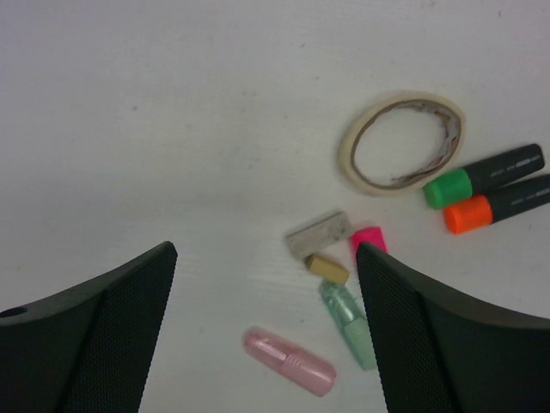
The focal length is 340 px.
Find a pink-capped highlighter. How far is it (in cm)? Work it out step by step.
Location: (285, 357)
Opposite edges: (245, 333), (333, 385)
Apparent size = √((333 - 245)² + (385 - 333)²) = 102 px
Actual size ≈ 8.8 cm
Distance = focal length × actual size / apparent size = 340 × 8.8 / 102 = 29.3 cm
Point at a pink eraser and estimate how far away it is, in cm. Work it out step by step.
Location: (371, 234)
Opposite edges: (351, 244), (383, 238)
Apparent size = √((383 - 351)² + (244 - 238)²) = 33 px
Actual size ≈ 2.6 cm
Distance = focal length × actual size / apparent size = 340 × 2.6 / 33 = 26.8 cm
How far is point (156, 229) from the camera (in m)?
0.27
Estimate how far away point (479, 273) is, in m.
0.30
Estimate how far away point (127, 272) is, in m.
0.11
